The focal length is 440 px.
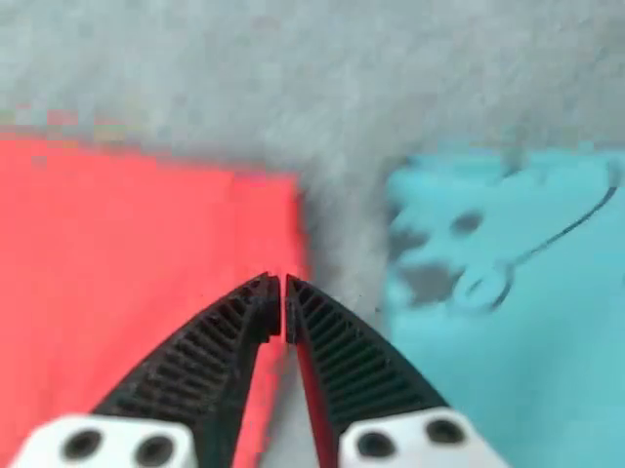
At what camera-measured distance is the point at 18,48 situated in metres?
0.153

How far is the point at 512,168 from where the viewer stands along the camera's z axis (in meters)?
0.153

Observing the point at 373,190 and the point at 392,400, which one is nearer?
the point at 392,400

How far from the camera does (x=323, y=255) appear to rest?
0.572 ft

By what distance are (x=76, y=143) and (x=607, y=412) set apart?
0.235 meters

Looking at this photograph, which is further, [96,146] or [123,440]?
[96,146]

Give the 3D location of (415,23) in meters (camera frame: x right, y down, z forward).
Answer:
(0.038, -0.073, 0.158)

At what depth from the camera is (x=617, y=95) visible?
0.548ft

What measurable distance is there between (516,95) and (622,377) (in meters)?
0.120

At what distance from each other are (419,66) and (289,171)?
60 millimetres

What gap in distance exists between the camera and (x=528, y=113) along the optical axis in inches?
6.56

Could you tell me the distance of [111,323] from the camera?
17.3 centimetres

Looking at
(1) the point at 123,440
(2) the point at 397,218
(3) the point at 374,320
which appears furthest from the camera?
(3) the point at 374,320

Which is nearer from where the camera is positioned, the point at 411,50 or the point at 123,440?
the point at 123,440

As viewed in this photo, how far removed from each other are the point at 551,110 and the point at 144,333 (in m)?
0.176

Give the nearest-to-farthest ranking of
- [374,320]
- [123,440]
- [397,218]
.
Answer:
1. [123,440]
2. [397,218]
3. [374,320]

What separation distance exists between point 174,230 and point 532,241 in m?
0.131

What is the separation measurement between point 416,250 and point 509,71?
0.074 m

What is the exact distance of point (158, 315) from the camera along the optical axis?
171 millimetres

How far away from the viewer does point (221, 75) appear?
0.158 metres

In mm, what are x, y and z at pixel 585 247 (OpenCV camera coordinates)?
(101, 7, 163)

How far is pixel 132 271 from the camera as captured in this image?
0.552ft

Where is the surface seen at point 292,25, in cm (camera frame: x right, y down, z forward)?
(-0.5, -7.1, 15.6)
